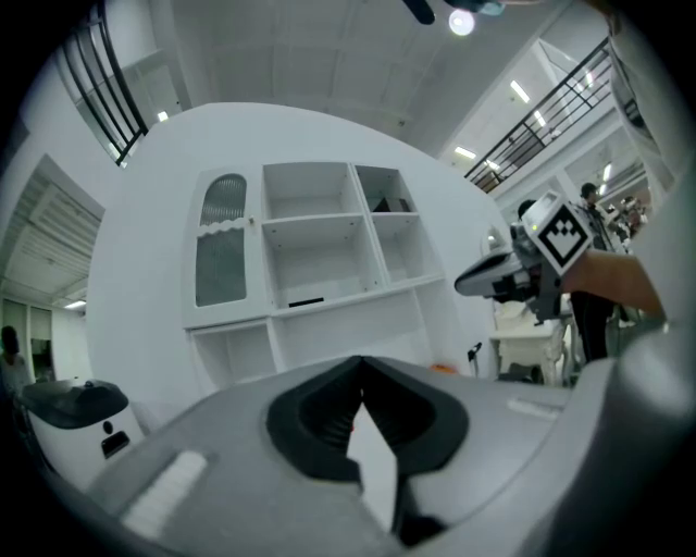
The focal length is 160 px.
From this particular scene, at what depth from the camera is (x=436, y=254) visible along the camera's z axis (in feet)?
2.342

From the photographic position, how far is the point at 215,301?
430 mm

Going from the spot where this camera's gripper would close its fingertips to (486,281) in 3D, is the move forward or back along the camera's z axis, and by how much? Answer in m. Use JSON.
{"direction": "forward", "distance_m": 0.076}

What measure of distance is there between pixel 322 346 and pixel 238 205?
685 mm

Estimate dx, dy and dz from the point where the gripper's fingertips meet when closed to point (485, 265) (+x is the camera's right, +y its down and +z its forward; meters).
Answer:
(0.206, -0.071, 0.114)

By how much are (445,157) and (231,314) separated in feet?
21.010

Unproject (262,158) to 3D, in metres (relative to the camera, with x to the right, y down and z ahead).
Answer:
(-0.595, -0.781, 0.862)

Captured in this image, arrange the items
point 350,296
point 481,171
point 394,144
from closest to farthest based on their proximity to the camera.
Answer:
point 350,296
point 394,144
point 481,171

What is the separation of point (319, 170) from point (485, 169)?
4618mm

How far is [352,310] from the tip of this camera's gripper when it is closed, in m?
0.689

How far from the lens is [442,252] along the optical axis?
105.2 cm

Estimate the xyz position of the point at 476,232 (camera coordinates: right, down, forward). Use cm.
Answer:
(113.3, -41.1, 127.5)

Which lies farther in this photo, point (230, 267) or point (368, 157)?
point (368, 157)

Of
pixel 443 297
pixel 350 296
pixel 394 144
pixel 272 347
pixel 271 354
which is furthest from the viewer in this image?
pixel 394 144

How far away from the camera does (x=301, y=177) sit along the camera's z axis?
745mm

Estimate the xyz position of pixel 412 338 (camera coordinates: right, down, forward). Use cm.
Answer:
(32.5, 33.9, 83.8)

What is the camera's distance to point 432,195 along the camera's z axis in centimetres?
120.6

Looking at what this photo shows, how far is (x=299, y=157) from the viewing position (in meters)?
0.941

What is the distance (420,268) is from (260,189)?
0.818m

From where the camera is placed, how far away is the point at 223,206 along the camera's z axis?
1.663 ft

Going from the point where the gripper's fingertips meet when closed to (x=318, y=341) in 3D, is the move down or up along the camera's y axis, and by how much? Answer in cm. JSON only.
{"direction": "down", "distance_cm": 23.8}

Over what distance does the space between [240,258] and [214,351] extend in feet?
1.236

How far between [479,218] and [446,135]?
3.827m

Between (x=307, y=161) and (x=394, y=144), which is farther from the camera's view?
(x=394, y=144)

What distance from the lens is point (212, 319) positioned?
409 mm

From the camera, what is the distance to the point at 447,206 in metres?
1.230

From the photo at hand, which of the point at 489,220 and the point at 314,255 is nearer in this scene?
the point at 314,255
